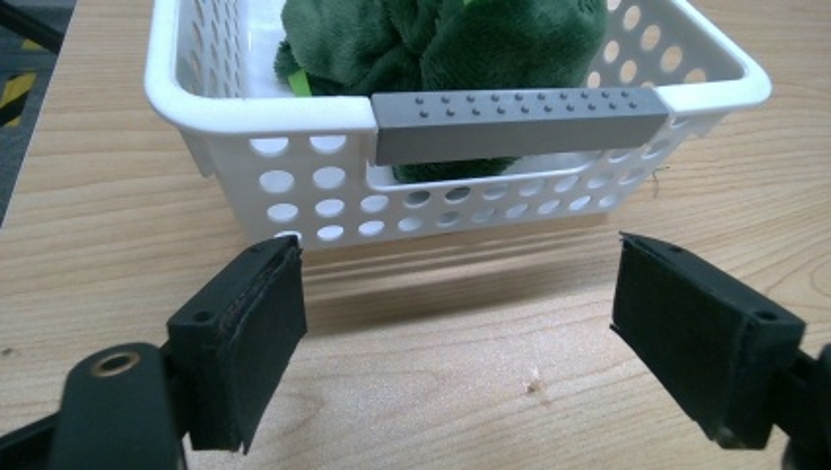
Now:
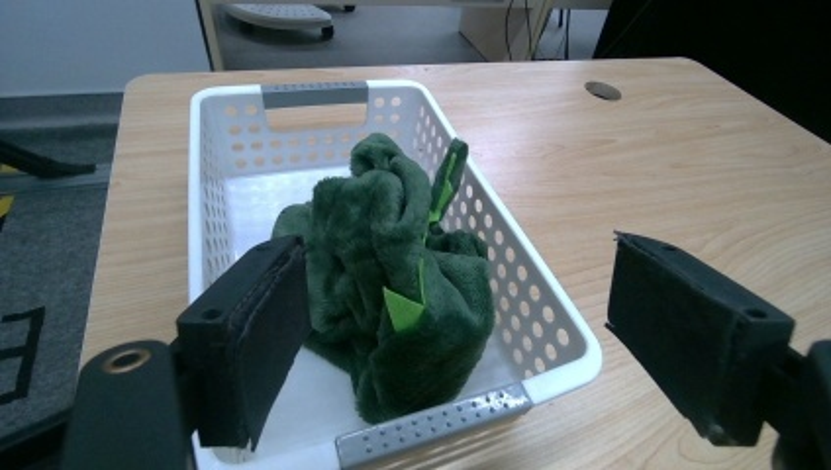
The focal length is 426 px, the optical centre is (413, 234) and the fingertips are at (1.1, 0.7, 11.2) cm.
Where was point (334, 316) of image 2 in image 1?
[369, 51]
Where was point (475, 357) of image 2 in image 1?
[575, 74]
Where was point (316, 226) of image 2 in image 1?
out of view
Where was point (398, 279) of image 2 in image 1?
out of view
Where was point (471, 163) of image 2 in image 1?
out of view
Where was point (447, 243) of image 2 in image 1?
out of view
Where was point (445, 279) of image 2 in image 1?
out of view
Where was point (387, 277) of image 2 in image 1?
out of view
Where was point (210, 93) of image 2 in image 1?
out of view
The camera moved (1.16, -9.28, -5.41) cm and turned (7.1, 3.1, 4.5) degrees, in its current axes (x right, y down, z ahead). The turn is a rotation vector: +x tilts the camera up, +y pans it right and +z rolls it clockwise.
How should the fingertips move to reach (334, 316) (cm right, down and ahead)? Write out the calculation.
Same point in image 1: (369, 51)
Lens distortion: small
Corrected for the turn = (369, 51) rotated by (-7.1, -3.1, -4.5) degrees = (336, 114)
Shift in y = 114 - 316 = -202 px
Pixels from centre = 114 - 234 = -120 px
Depth = (focal length * move down - pixels from centre * move ahead) / shift = (426 * (-9.28) - (-120) * (-5.41)) / (-202) = (-3953.28 - 649.2) / (-202) = -4602.48 / (-202) = 22.8 cm
Right of the camera = (x - centre x) * depth / focal length = (334 - 413) * 22.8 / 426 = -4.2 cm
Down from the camera = (y - centre y) * depth / focal length = (316 - 234) * 22.8 / 426 = 4.4 cm
Offset = (right, down, depth) - fingertips = (-4.2, 4.4, 22.8) - (1.1, 0.7, 11.2) = (-5.3, 3.7, 11.6) cm
Would the fingertips close on that exact spot? no
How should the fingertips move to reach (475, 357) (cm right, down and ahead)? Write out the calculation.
Same point in image 1: (575, 74)
Lens distortion: small
Corrected for the turn = (575, 74) rotated by (-7.1, -3.1, -4.5) degrees = (533, 124)
Shift in y = 124 - 357 = -233 px
Pixels from centre = 124 - 234 = -110 px
Depth = (focal length * move down - pixels from centre * move ahead) / shift = (426 * (-9.28) - (-110) * (-5.41)) / (-233) = (-3953.28 - 595.1) / (-233) = -4548.38 / (-233) = 19.5 cm
Right of the camera = (x - centre x) * depth / focal length = (475 - 413) * 19.5 / 426 = 2.8 cm
Down from the camera = (y - centre y) * depth / focal length = (357 - 234) * 19.5 / 426 = 5.6 cm
Offset = (right, down, depth) - fingertips = (2.8, 5.6, 19.5) - (1.1, 0.7, 11.2) = (1.7, 4.9, 8.3) cm
Would the fingertips close on that exact spot? no
